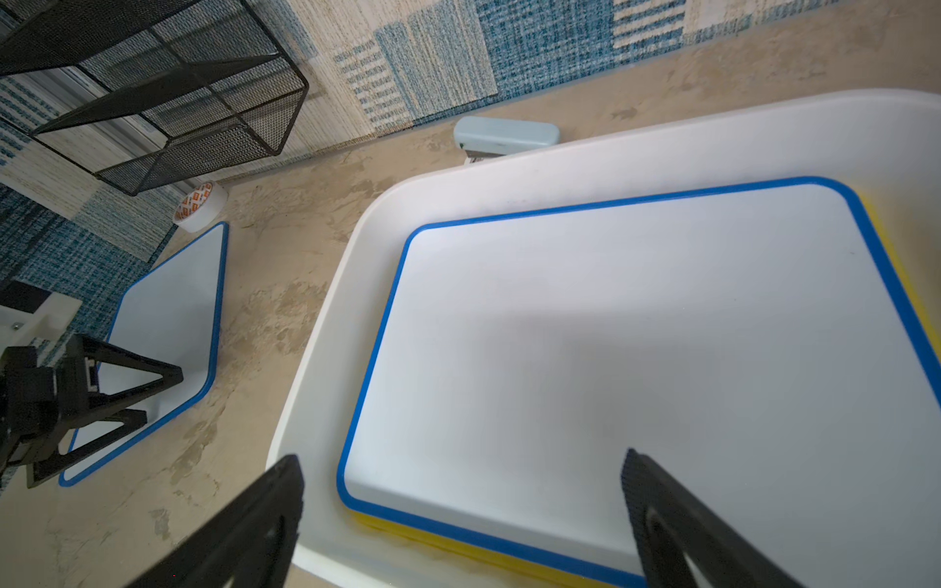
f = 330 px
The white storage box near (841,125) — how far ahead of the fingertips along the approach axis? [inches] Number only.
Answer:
5.6
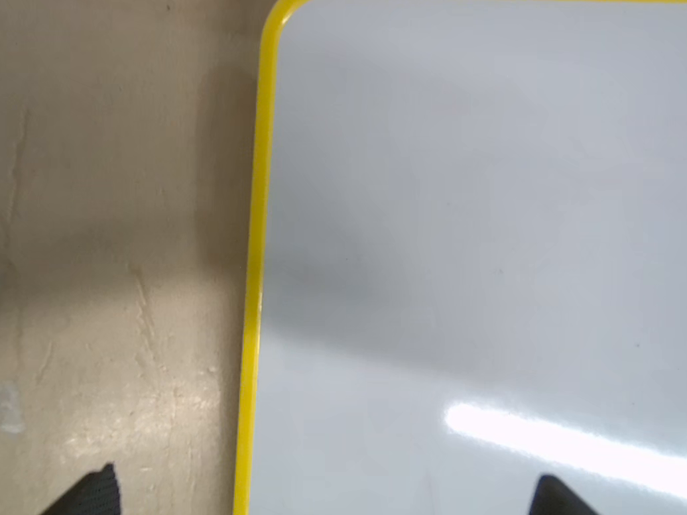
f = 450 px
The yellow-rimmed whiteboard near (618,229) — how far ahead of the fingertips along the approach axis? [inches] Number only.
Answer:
2.4
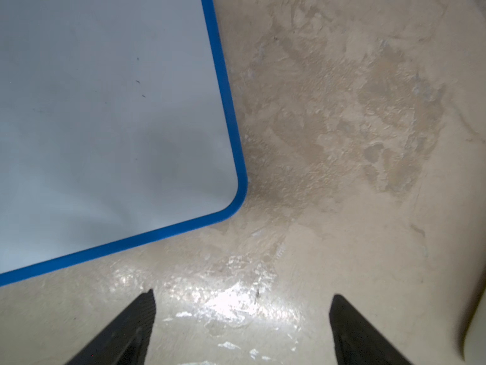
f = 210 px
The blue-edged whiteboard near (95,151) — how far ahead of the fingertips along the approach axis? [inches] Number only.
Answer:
1.6
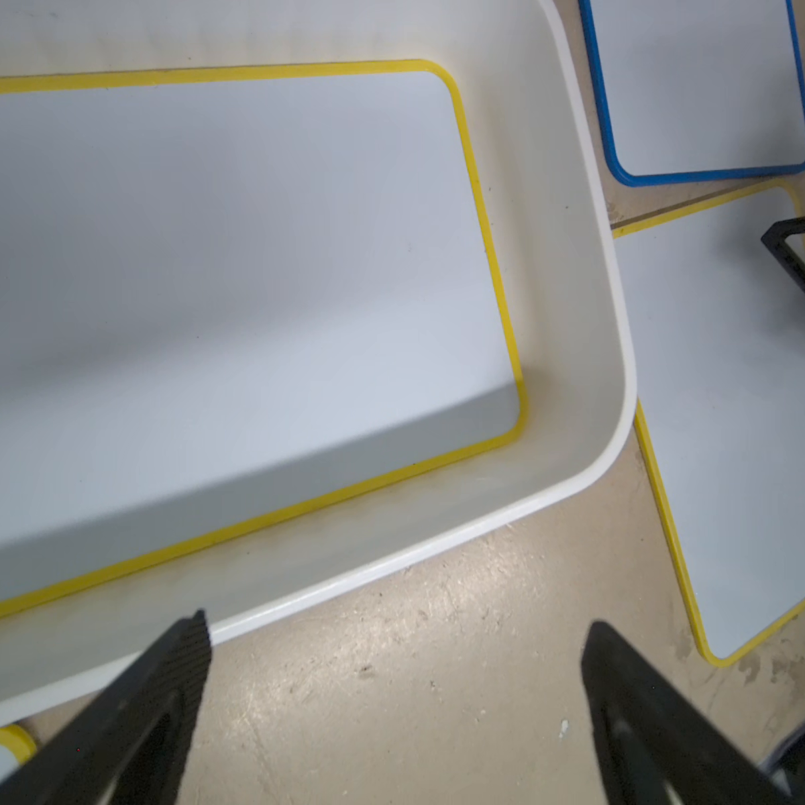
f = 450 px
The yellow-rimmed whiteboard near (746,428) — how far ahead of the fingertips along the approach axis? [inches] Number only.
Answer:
8.9
